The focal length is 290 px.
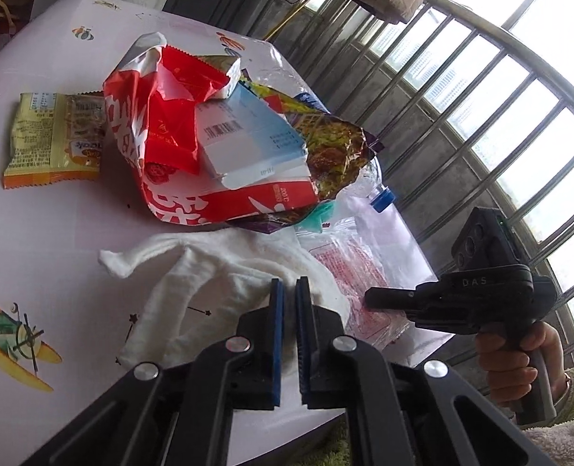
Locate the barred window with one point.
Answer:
(545,99)

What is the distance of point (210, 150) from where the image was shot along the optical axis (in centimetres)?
18.3

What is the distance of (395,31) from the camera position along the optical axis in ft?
3.38

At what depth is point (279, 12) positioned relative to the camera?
51.23 inches

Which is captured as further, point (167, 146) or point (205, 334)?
point (167, 146)

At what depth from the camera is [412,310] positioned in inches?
8.93

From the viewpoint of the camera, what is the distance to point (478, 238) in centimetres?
22.4

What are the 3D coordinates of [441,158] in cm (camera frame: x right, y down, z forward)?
(58.0, -27.2, 95.4)

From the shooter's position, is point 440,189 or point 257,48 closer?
point 257,48

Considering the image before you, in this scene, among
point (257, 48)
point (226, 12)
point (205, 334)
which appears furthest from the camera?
point (226, 12)

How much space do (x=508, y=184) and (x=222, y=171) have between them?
3.082 feet

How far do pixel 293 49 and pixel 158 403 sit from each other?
75.15 inches

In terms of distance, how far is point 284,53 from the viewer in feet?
5.15

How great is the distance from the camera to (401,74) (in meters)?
1.00

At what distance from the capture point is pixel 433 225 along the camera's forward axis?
0.89 m

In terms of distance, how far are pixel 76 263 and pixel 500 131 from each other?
1045 mm

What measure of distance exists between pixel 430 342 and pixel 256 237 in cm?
23.7

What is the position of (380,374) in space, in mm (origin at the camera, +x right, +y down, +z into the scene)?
(24, 37, 66)
